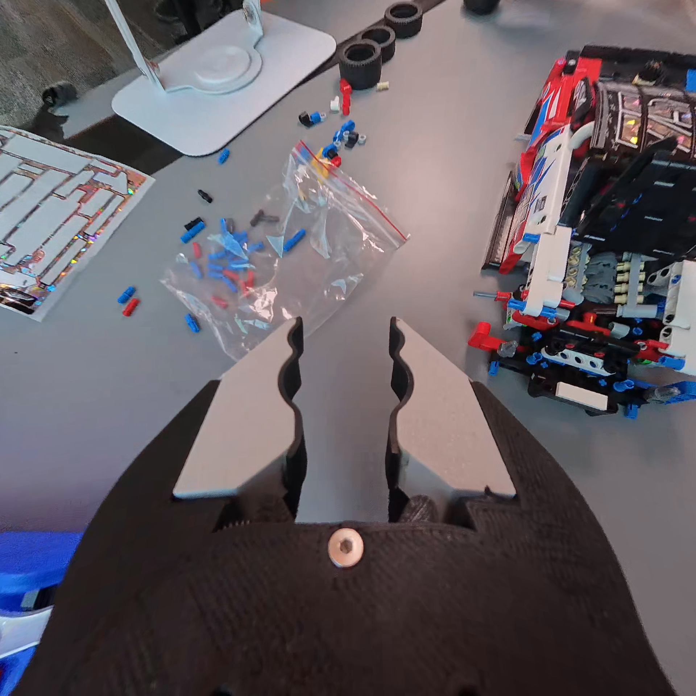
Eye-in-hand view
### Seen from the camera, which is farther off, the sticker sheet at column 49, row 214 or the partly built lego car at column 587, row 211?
sticker sheet

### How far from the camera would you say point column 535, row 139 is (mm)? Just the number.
214

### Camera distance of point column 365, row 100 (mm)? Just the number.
299

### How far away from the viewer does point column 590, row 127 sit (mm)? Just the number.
182

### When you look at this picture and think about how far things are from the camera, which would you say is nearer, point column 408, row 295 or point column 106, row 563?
point column 106, row 563

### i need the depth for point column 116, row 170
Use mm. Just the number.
276

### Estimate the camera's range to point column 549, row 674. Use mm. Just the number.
38

